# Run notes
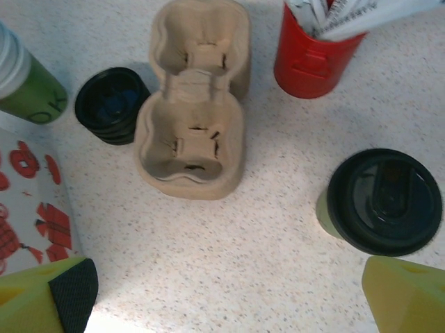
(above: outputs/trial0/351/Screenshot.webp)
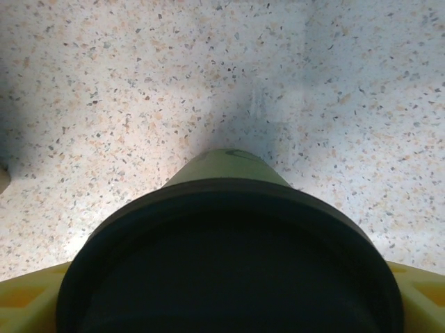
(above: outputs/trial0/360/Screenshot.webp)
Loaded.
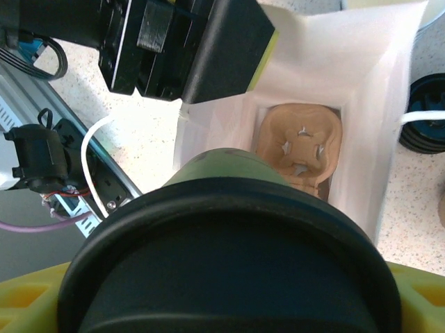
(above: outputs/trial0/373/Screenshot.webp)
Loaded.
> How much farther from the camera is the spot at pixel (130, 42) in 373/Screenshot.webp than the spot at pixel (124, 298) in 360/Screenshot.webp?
59 mm
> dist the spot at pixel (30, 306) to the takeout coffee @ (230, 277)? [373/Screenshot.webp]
~47 mm
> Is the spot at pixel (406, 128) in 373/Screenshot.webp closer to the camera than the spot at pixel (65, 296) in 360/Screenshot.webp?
no
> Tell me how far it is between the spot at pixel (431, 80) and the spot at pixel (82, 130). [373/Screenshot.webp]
~525 mm
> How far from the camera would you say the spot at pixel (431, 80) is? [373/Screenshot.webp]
~317 mm
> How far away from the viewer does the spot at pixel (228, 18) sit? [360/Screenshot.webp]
~151 mm
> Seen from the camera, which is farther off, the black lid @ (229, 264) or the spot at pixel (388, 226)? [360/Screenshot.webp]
the spot at pixel (388, 226)
